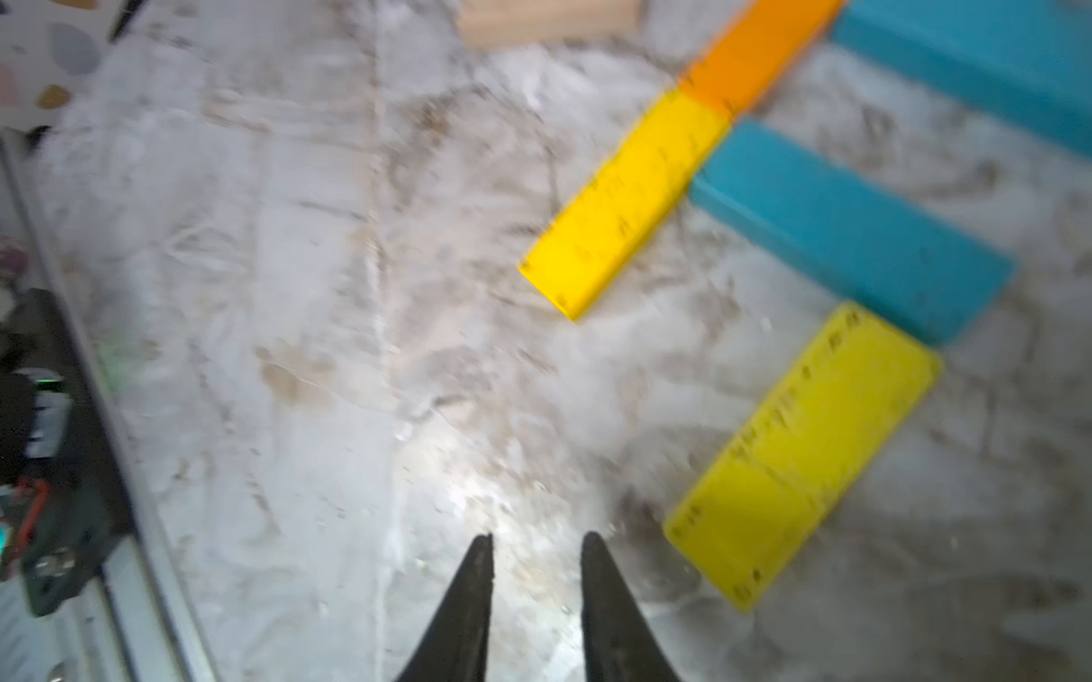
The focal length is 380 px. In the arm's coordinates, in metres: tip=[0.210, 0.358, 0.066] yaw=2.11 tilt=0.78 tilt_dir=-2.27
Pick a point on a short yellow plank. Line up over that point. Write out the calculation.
Short yellow plank: at (862, 375)
Where the gripper would land: (581, 522)
Offset right in the picture ≈ 0.089 m
Offset up in the picture ≈ 0.044 m
Picture right, in the arm's axes = (cos(yaw), sin(yaw)) = (cos(2.11), sin(2.11)) = (-0.513, 0.858)
Picture up, in the arm's axes = (-sin(yaw), cos(yaw)) = (-0.858, -0.513)
Move = offset right × picture right + offset up × picture up = 0.089 × (-0.513, 0.858) + 0.044 × (-0.858, -0.513) = (-0.083, 0.054) m
Goal = tip + move = (0.210, 0.358) + (-0.083, 0.054) = (0.127, 0.412) m
Distance to move = √((-0.083)² + 0.054²) = 0.099 m
Lined up already (within 0.02 m)? 0.099 ≥ 0.02, so no
